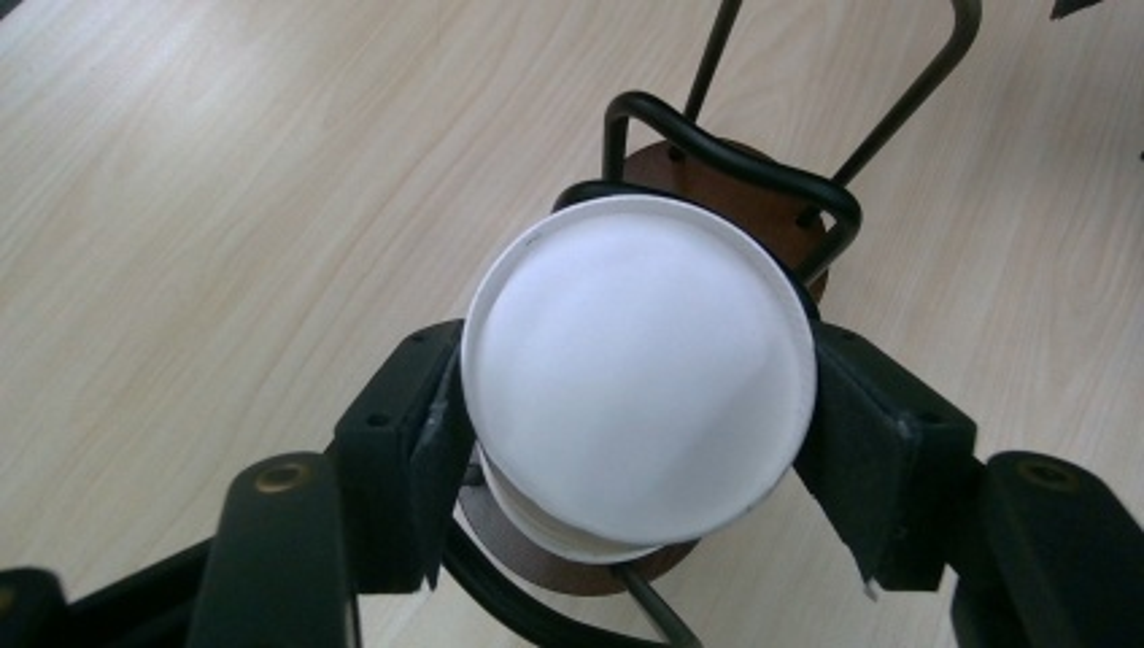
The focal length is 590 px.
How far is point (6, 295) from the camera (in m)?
0.251
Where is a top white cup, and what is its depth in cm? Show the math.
Pixel: (638, 363)
Edges: (463, 385), (816, 378)
Span in the image = sqrt((816 - 463)^2 + (385 - 378)^2) = 353 px
Actual span ≈ 5.0 cm
Distance = focal length * actual span / span in the image = 590 * 5.0 / 353 = 8.4 cm
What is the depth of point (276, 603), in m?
0.050
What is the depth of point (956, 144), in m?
0.285
